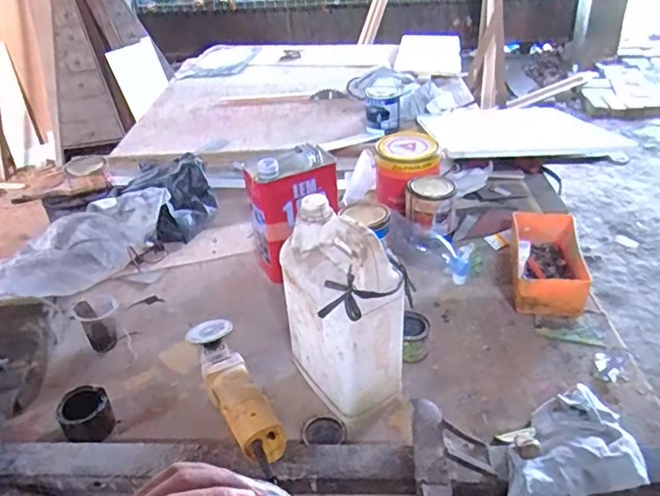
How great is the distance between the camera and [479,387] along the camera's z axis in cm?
85.9

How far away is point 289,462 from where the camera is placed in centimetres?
70.7

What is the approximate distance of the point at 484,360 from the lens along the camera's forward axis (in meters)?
0.902

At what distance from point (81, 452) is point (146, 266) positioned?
0.497 m

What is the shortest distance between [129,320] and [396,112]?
101.1 cm

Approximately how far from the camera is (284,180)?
100.7cm

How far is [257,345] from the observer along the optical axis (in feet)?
3.214

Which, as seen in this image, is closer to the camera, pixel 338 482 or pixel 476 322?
pixel 338 482

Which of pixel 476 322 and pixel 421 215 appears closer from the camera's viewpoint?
pixel 476 322

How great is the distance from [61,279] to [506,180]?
1070 mm

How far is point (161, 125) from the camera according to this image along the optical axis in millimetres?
1822

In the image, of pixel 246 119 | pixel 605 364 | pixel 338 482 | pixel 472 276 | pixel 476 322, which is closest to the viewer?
pixel 338 482

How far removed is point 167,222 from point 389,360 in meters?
0.683

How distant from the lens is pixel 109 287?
1.130 m

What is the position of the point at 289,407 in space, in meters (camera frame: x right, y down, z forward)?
(-0.065, 0.255, 0.854)

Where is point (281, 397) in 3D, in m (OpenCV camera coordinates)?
(-0.080, 0.244, 0.878)

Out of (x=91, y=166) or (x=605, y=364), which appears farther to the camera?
(x=91, y=166)

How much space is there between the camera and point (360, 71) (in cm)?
233.5

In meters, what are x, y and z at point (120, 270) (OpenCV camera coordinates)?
(-0.452, 0.049, 1.153)

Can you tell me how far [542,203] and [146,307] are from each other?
1004 millimetres

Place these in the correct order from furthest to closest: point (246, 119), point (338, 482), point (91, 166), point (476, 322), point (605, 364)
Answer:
point (246, 119) → point (91, 166) → point (476, 322) → point (605, 364) → point (338, 482)

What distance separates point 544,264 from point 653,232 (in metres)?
1.698

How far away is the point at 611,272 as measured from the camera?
2297mm
